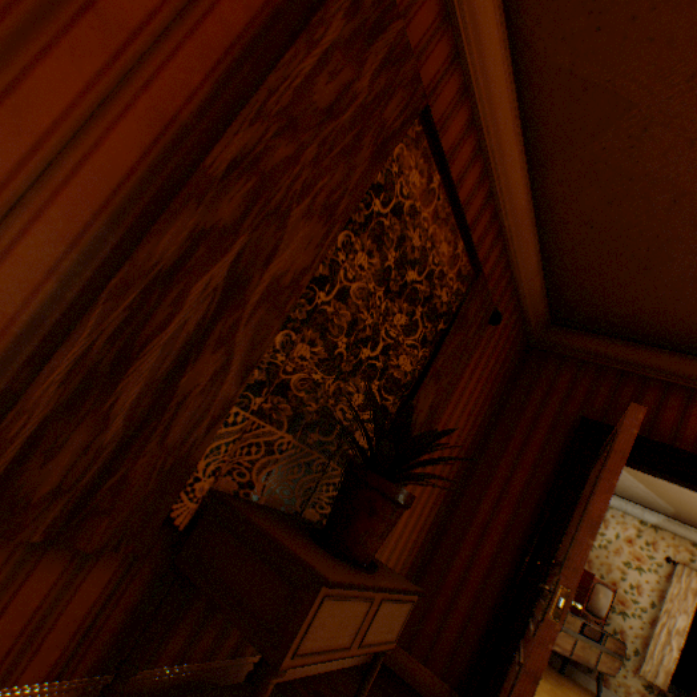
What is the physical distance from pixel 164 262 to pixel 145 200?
0.18 metres

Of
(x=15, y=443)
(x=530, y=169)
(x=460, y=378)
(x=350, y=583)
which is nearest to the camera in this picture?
(x=15, y=443)

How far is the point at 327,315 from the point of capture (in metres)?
1.94

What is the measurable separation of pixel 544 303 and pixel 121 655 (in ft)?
11.6

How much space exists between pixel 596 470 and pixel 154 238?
107 inches

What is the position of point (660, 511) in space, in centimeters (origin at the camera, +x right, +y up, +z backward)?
(554, -289, -709)

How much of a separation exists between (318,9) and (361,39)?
170mm

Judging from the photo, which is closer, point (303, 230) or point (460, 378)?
point (303, 230)

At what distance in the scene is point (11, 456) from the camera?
98cm

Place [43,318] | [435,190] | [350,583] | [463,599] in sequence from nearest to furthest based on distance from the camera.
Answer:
[43,318] → [350,583] → [435,190] → [463,599]

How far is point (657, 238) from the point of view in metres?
2.49

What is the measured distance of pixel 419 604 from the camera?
3297 mm

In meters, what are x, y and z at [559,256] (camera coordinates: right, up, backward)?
(1.54, 0.67, -3.06)

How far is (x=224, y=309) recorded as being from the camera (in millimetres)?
1281

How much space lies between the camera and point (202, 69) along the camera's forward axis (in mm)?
1185

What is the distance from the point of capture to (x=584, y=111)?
211 centimetres

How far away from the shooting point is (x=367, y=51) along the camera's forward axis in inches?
55.9

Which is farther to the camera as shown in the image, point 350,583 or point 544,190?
point 544,190

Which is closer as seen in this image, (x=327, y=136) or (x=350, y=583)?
(x=350, y=583)

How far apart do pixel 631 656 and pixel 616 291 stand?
7.03 m

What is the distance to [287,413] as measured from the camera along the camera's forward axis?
1.85 metres

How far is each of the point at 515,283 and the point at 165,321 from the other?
276 centimetres

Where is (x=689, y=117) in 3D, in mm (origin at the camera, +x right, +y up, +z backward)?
(1524, 1025, -1881)
